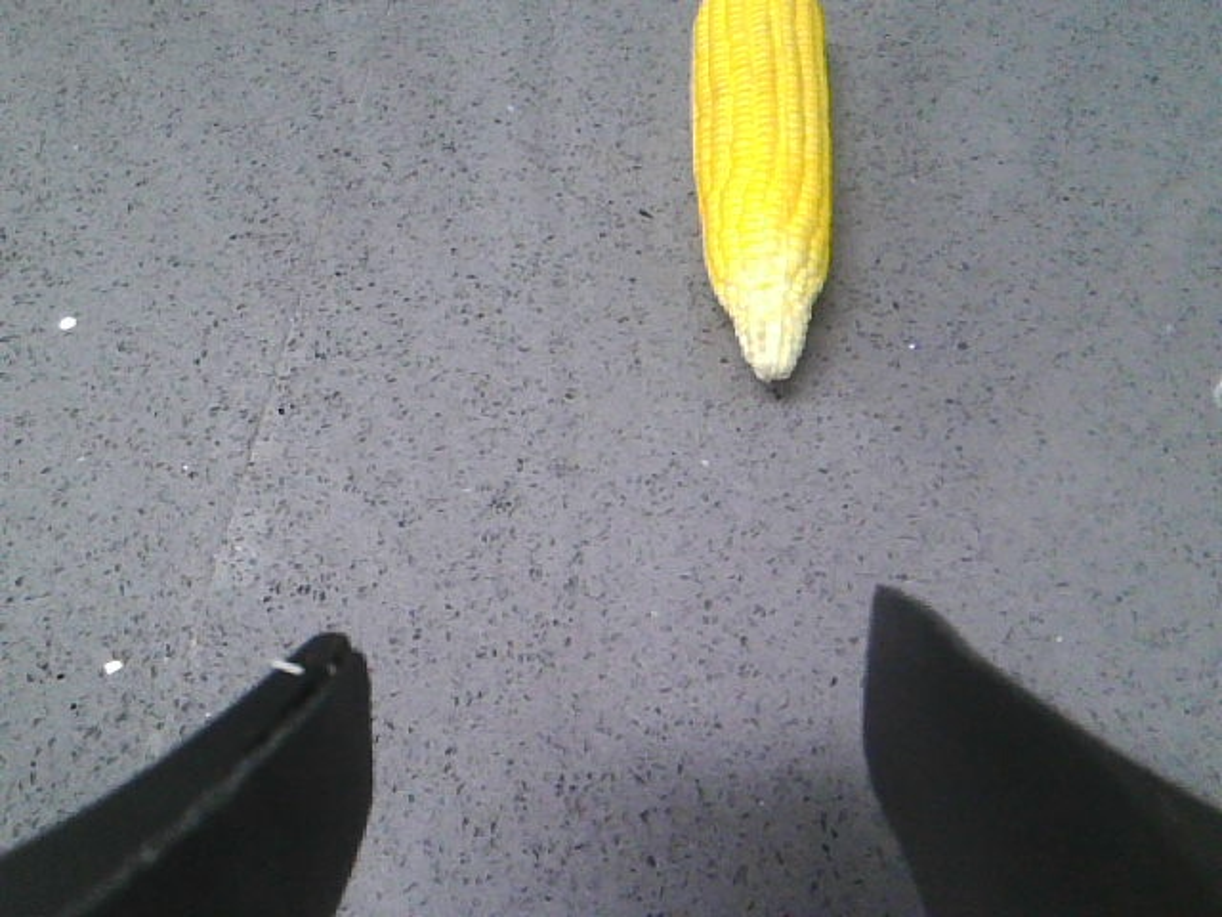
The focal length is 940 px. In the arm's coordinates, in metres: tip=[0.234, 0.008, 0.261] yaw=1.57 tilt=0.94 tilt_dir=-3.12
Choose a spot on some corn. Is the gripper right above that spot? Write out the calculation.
Corn: at (760, 165)
Where the gripper would land: (645, 885)
Error right in the picture ≈ 0.046 m
Error up in the picture ≈ 0.210 m
Picture right, in the arm's axes = (cos(yaw), sin(yaw)) = (cos(1.57), sin(1.57)) = (0.001, 1.000)
Picture up, in the arm's axes = (-sin(yaw), cos(yaw)) = (-1.000, 0.001)
Move = error right * picture right + error up * picture up = 0.046 * (0.001, 1.000) + 0.210 * (-1.000, 0.001) = (-0.210, 0.046) m
Target = tip + move = (0.234, 0.008) + (-0.210, 0.046) = (0.024, 0.054) m
Length of the move = sqrt((-0.210)^2 + 0.046^2) = 0.215 m
Lined up (within 0.02 m)? 0.215 >= 0.02, so no
